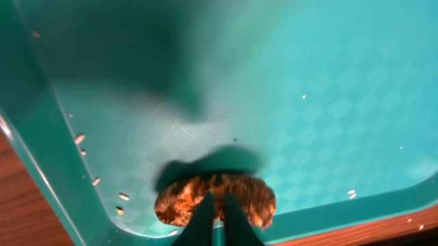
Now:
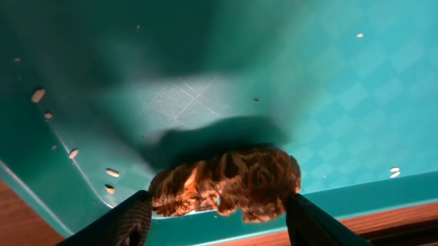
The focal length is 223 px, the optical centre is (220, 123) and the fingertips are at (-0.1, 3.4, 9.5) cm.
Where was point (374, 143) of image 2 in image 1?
[330, 171]
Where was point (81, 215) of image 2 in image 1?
[95, 233]
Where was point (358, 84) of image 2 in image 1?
[309, 128]
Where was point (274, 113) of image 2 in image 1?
[249, 148]
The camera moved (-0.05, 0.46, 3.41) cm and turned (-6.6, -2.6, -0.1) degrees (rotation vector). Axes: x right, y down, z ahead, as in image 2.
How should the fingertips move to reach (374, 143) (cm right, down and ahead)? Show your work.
Same point in image 1: (330, 171)
Lens distortion: small
With the camera's turn undone = (330, 171) rotated by (6.6, 2.6, 0.1) degrees = (341, 146)
Shift in x = 341 - 374 = -33 px
Pixels from centre = 341 - 220 = 121 px
Depth = (focal length * move right - pixels from centre * move ahead) / shift = (223 * (-0.05) - 121 * 3.41) / (-33) = (-11.15 - 412.61) / (-33) = -423.76 / (-33) = 12.8 cm
Right of the camera: about 9.0 cm
Down from the camera: about 1.2 cm
From the fingertips = (right, down, depth) - fingertips = (9.0, 1.2, 12.8) - (-0.1, 3.4, 9.5) = (9.1, -2.2, 3.3) cm
Would closing now pinch that exact spot? no
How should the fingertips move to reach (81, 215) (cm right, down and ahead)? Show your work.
Same point in image 1: (95, 233)
Lens distortion: small
With the camera's turn undone = (95, 233) rotated by (6.6, 2.6, 0.1) degrees = (113, 200)
Shift in x = 113 - 81 = 32 px
Pixels from centre = 113 - 220 = -107 px
Depth = (focal length * move right - pixels from centre * move ahead) / shift = (223 * (-0.05) - (-107) * 3.41) / 32 = (-11.15 - (-364.87)) / 32 = 353.72 / 32 = 11.1 cm
Right of the camera = (x - centre x) * depth / focal length = (81 - 220) * 11.1 / 223 = -6.9 cm
Down from the camera = (y - centre y) * depth / focal length = (215 - 123) * 11.1 / 223 = 4.6 cm
From the fingertips = (right, down, depth) - fingertips = (-6.9, 4.6, 11.1) - (-0.1, 3.4, 9.5) = (-6.8, 1.2, 1.6) cm
Would closing now pinch that exact spot? no
